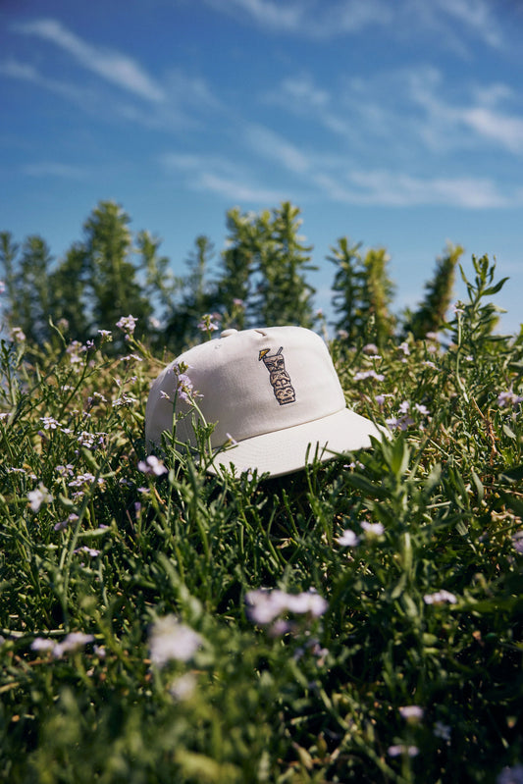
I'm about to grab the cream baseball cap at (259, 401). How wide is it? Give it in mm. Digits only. 152
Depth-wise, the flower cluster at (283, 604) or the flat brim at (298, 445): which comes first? flower cluster
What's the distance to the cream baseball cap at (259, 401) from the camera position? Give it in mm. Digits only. 643
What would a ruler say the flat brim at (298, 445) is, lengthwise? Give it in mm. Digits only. 173
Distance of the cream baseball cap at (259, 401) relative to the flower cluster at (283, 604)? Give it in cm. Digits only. 31.0
